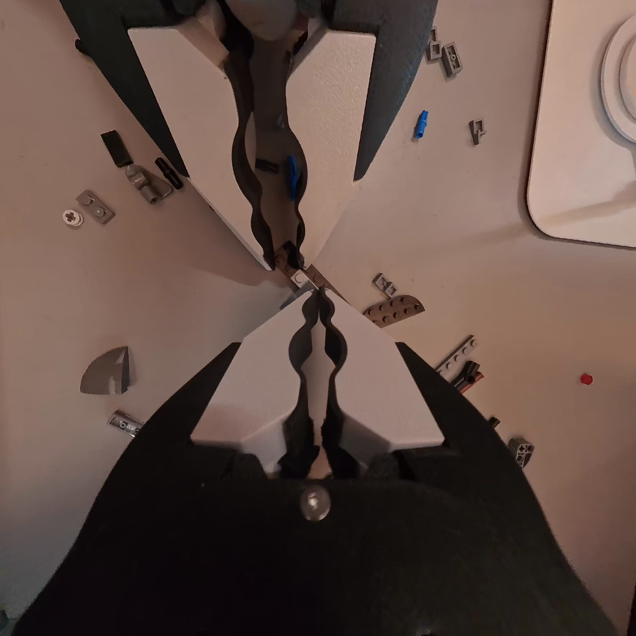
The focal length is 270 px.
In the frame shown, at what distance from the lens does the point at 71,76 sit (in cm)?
13.4

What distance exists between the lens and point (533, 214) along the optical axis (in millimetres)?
188

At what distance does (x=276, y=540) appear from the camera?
0.146 feet

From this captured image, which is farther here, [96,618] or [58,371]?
[58,371]

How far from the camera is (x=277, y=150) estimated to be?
15.6 centimetres

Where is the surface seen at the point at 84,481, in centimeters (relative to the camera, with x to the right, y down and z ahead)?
(-13.5, 9.5, 15.5)

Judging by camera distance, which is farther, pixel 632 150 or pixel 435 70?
pixel 632 150

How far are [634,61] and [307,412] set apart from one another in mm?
320

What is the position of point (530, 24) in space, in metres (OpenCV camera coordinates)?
(0.140, -0.194, 0.176)

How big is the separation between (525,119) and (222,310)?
240mm

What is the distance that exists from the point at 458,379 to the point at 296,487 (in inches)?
6.85

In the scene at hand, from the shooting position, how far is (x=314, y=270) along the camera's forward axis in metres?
0.166

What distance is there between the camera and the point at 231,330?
0.162 meters

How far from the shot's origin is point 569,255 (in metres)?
0.201

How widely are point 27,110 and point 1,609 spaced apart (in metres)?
0.273

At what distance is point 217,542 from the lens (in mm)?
44

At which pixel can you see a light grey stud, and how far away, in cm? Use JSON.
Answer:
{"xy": [300, 277], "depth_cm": 16.0}

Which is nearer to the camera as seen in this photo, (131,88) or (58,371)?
(131,88)
